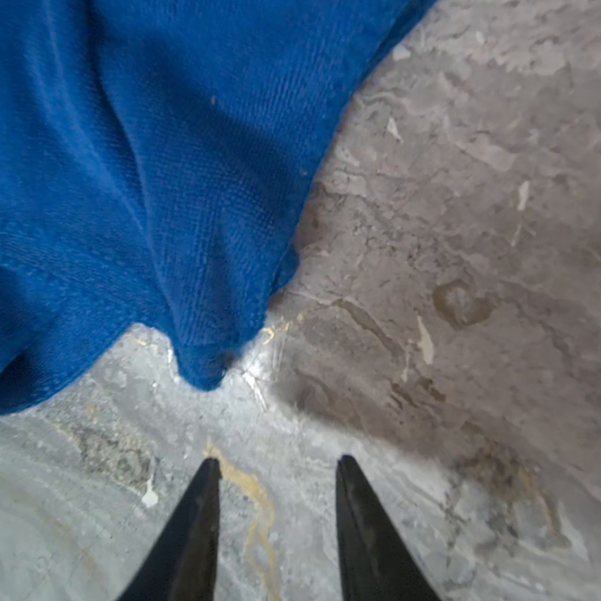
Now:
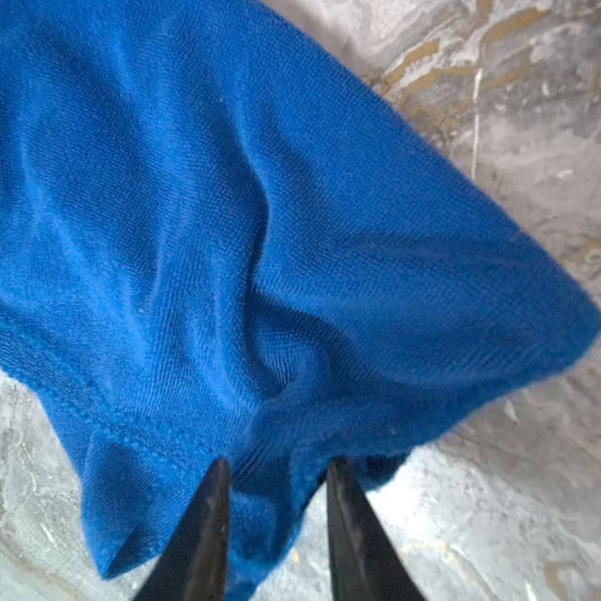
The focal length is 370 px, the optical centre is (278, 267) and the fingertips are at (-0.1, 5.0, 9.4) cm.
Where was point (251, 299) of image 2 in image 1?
[91, 19]
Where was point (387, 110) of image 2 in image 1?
out of view
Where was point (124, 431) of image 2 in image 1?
out of view
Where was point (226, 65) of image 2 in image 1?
out of view
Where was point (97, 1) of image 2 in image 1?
out of view
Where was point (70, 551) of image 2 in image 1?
out of view
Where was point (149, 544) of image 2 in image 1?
[43, 384]
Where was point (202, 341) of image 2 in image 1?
[48, 90]
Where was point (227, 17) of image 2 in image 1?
out of view
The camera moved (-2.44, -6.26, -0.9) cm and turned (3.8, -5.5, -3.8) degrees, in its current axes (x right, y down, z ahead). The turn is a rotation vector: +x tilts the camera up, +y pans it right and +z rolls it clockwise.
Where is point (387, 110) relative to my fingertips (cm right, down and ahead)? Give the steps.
Same point in image 1: out of view, so can't triangulate
Estimated depth: about 10.1 cm
Right of the camera: about 3.0 cm
Down from the camera: about -4.0 cm
From the fingertips = (right, down, depth) - fingertips = (3.0, -4.0, 10.1) - (-0.1, 5.0, 9.4) = (3.1, -9.0, 0.7) cm
If I closed now, would that point be between the fingertips? no
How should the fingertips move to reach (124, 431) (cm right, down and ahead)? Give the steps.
Same point in image 1: out of view, so can't triangulate
Estimated depth: about 14.2 cm
Right of the camera: about -5.9 cm
Down from the camera: about 5.9 cm
From the fingertips = (right, down, depth) - fingertips = (-5.9, 5.9, 14.2) - (-0.1, 5.0, 9.4) = (-5.8, 0.9, 4.8) cm
If I closed now, would that point be between the fingertips? no
